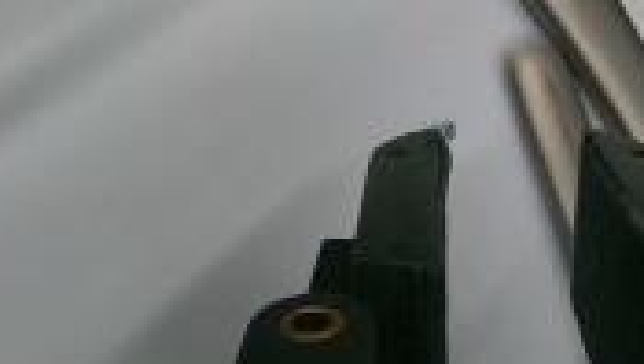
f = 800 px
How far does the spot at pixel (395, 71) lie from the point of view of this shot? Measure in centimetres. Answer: 15.8
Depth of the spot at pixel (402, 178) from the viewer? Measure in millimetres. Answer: 93
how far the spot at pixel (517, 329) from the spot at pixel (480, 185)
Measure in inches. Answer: 1.1
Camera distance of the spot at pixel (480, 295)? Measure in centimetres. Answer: 13.9
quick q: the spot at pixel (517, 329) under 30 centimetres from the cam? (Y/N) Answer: Y.
